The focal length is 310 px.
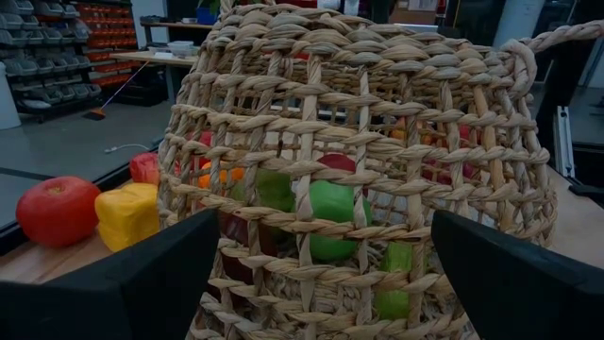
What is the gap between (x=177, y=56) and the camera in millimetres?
2730

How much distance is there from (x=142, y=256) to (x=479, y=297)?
0.289 feet

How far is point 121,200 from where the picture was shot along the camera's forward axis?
310 millimetres

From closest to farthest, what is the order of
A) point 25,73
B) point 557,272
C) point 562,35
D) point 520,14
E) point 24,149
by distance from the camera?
point 557,272, point 562,35, point 24,149, point 25,73, point 520,14

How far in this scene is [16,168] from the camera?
7.909 ft

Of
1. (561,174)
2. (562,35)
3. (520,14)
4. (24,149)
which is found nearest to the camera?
(562,35)

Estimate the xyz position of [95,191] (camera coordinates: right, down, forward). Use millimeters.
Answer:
(-246, 21, 356)

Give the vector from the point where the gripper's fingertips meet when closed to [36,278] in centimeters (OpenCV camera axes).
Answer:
(-27.1, 8.3, 18.5)

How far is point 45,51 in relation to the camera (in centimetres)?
349.8

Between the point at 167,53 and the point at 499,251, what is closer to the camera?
the point at 499,251

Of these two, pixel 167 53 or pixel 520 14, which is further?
pixel 520 14

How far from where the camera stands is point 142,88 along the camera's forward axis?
3.728m

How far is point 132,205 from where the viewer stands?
309mm

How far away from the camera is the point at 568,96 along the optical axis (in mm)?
615

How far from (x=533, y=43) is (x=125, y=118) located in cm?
414.3

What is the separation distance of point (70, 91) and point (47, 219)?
4.300 meters

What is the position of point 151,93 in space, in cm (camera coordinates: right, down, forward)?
(-189.3, -99.1, 376.0)

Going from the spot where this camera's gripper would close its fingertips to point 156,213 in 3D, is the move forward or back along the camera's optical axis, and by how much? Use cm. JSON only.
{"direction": "forward", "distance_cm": 21.6}

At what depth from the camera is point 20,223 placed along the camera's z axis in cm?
31.8

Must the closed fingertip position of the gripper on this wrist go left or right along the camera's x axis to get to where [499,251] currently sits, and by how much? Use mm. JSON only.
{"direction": "right", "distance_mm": 39}

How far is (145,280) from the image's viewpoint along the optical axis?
6.3cm

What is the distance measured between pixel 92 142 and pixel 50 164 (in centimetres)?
52.0

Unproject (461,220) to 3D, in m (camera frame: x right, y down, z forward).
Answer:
(0.049, 0.015, 0.095)

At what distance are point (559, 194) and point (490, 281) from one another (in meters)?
0.579

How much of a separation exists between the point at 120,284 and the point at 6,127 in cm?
443.9

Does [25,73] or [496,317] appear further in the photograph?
[25,73]

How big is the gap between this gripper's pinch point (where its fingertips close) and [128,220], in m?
0.273
